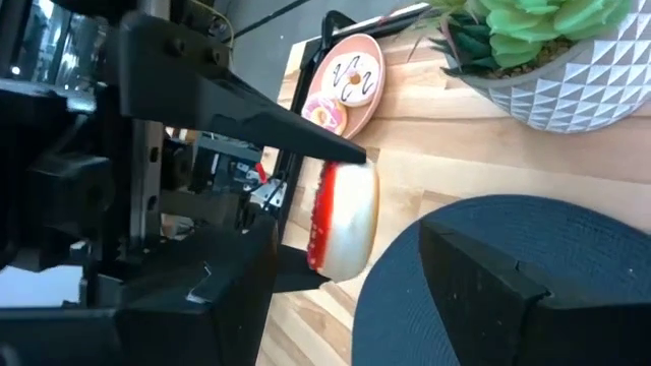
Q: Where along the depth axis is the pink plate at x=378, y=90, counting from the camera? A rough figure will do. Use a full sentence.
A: In camera coordinates, the pink plate at x=378, y=90 has a depth of 50 cm.
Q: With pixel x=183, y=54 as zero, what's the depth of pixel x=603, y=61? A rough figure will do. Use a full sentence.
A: From the camera, pixel x=603, y=61 is more distant than pixel x=183, y=54 by 10 cm.
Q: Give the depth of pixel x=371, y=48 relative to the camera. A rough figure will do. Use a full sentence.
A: By my estimate, pixel x=371, y=48 is 52 cm from the camera.
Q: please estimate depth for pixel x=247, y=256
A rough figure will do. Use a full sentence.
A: From where the picture was taken, pixel x=247, y=256 is about 8 cm away.
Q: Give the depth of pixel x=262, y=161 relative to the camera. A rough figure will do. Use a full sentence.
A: Measured from the camera, pixel x=262, y=161 is 80 cm away.
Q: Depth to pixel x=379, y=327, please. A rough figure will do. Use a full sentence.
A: The depth of pixel x=379, y=327 is 43 cm.
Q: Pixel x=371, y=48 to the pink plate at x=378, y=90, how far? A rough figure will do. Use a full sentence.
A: The distance of pixel x=371, y=48 from the pink plate at x=378, y=90 is about 8 cm.
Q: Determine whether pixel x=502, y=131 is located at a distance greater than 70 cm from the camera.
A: No.
